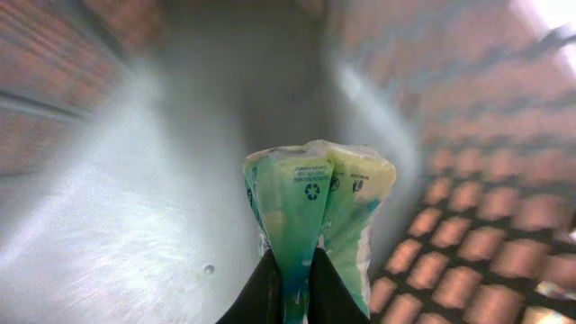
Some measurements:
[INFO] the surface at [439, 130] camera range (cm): 22.3
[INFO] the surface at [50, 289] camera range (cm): 17.0
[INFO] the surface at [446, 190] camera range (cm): 23.7
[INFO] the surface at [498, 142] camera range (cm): 19.3
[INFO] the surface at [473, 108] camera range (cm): 18.7
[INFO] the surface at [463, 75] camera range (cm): 17.5
